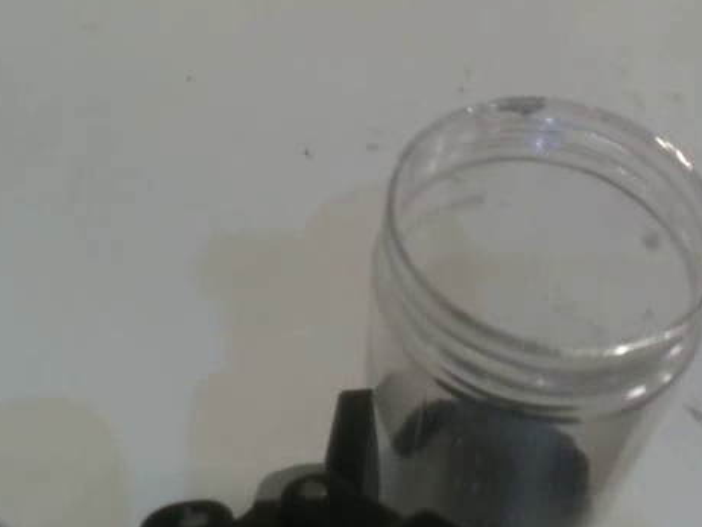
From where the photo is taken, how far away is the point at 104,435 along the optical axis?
1.071 ft

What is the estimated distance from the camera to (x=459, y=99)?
1.444ft

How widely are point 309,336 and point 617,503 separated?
0.416ft

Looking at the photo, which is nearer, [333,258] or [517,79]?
[333,258]

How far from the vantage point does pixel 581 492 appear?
1.032 ft

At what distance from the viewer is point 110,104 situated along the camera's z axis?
43.1 cm

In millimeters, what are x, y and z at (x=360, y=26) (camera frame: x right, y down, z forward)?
(5, -122, 472)

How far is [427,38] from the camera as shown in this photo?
46.8cm

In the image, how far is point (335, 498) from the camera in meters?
0.127

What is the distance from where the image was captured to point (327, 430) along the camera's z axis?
329mm

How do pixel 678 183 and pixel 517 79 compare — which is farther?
pixel 517 79

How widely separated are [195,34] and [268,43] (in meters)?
0.036

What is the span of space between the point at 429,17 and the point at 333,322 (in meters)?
0.201

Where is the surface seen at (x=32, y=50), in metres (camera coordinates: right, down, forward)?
(-0.151, -0.102, 0.451)

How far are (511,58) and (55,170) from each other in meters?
0.224

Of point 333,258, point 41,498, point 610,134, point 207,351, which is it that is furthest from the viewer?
point 610,134

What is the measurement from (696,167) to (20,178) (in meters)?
0.298

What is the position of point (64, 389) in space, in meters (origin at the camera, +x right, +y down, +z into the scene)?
(-0.101, 0.045, 0.337)

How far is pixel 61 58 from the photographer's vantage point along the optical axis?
44.9 centimetres

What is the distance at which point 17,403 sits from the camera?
1.094 ft

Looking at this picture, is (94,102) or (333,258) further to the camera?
(94,102)

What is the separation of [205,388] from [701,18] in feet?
1.089

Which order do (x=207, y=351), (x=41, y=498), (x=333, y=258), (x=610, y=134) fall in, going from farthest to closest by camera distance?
(x=610, y=134)
(x=333, y=258)
(x=207, y=351)
(x=41, y=498)
